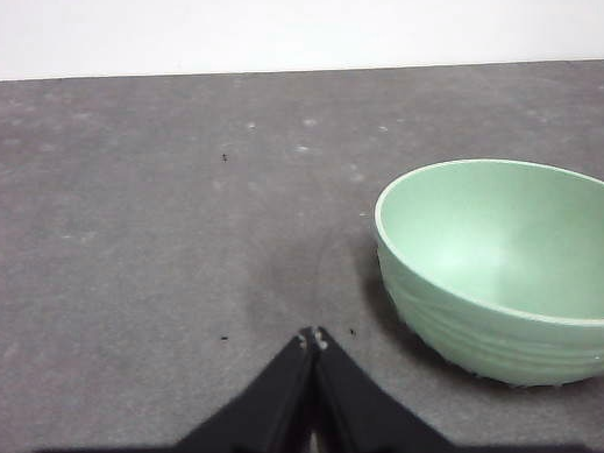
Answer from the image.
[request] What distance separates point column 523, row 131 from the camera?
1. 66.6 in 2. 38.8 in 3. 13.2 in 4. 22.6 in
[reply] 4
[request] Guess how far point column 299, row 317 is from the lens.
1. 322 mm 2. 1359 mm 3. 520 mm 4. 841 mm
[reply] 1
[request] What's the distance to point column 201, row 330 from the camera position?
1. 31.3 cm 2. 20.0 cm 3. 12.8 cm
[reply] 1
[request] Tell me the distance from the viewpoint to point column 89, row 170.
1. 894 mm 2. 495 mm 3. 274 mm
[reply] 2
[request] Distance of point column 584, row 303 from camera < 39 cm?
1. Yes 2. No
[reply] 1
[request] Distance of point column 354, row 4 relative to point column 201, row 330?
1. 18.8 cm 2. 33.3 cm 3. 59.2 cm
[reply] 3
